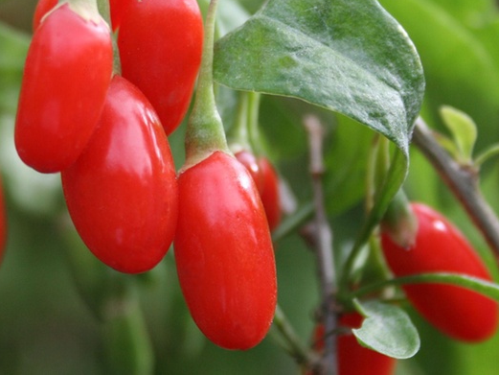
- How wide does the hand have to open to take the elongated red fruit at [225, 252]?
- I'd say 9 mm.
- What would a ruler say the elongated red fruit at [225, 252] is, lengthwise?
- 18 mm.
